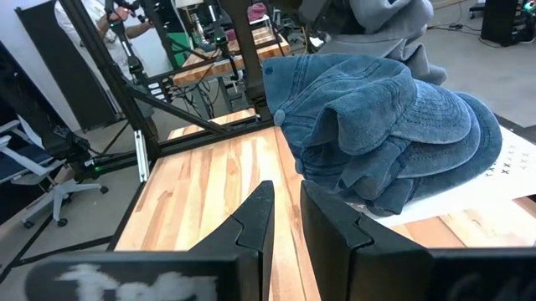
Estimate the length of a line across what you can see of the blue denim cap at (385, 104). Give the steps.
True size ~ 20.7 cm
Opposite edges: (268, 104), (464, 104)
Apparent size = 464 - 268 = 196 px
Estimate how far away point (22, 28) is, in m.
3.334
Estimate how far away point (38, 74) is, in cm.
350.1
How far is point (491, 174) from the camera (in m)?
0.277
